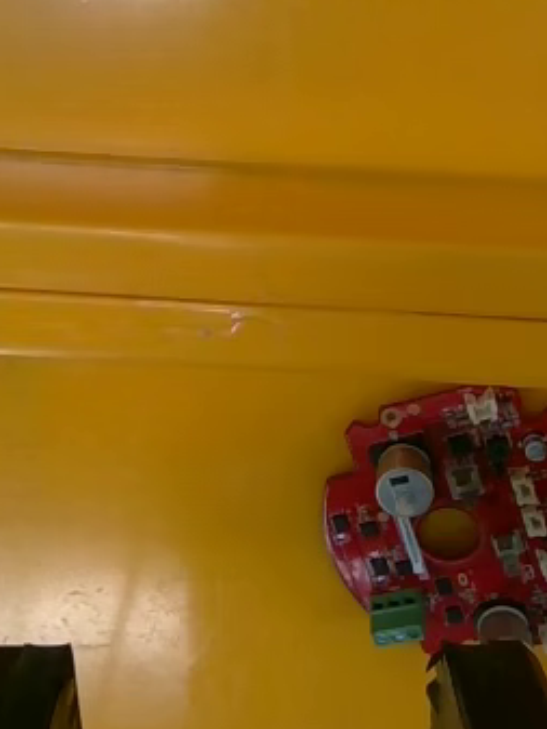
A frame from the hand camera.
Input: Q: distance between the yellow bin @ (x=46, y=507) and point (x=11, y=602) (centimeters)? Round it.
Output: Looks like 4 centimeters.
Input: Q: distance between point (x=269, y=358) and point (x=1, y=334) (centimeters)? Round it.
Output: Looks like 6 centimeters.
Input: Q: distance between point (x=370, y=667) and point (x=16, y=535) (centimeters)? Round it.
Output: Looks like 12 centimeters.
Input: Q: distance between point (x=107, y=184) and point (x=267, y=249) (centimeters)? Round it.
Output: Looks like 5 centimeters.
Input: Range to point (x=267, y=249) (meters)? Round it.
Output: I'd say 0.18 meters.
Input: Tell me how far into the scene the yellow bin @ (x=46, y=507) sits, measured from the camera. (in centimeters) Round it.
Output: Roughly 27 centimeters from the viewpoint.
